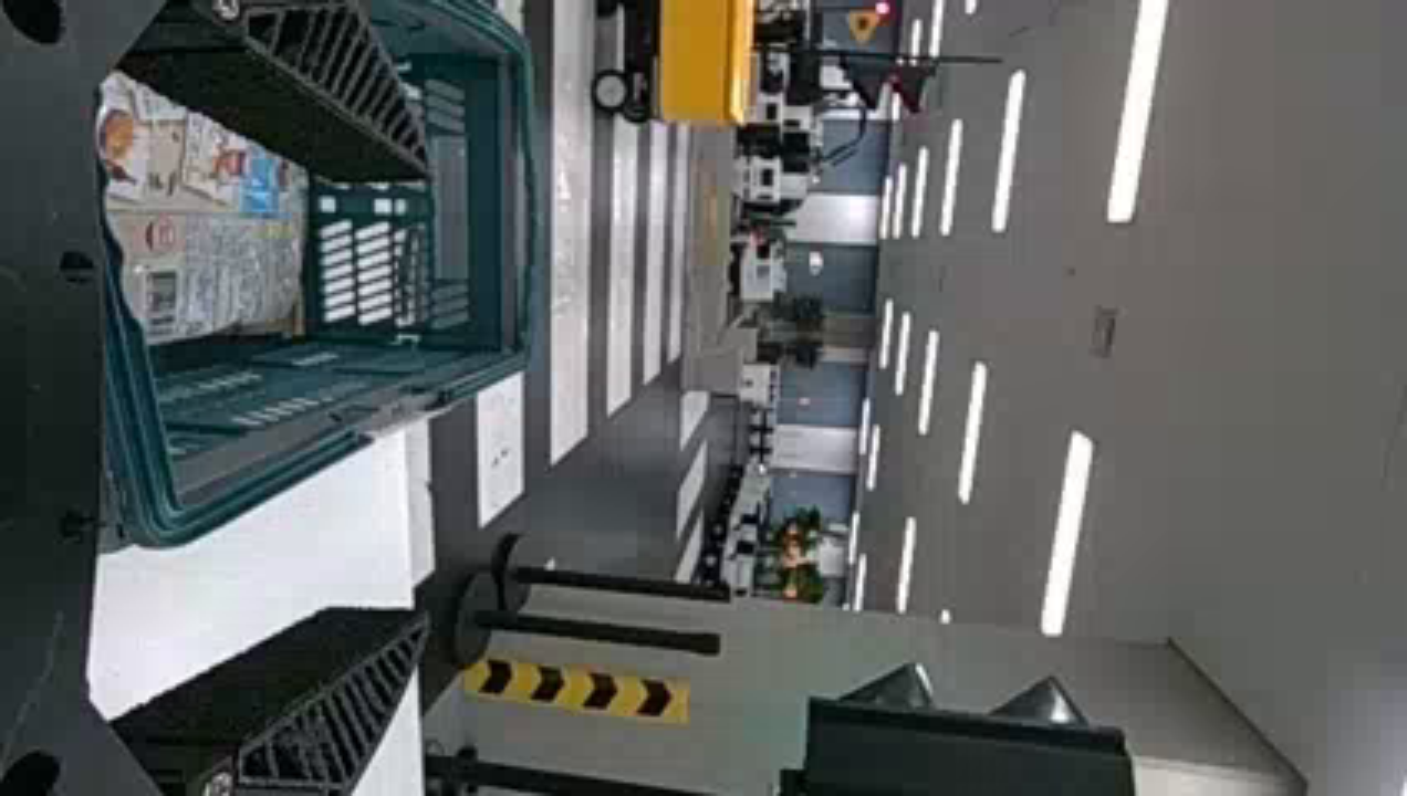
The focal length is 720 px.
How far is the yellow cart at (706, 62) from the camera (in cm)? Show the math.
Real span ~ 60.3 cm
Edges: (626, 59), (752, 64)
Apparent span = sqrt((752 - 626)**2 + (64 - 59)**2) = 126 px
Depth = focal length * real span / apparent span = 720 * 60.3 / 126 = 344.6 cm
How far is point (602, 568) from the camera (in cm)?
432.5
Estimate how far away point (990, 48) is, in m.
6.69
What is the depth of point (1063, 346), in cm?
441.3
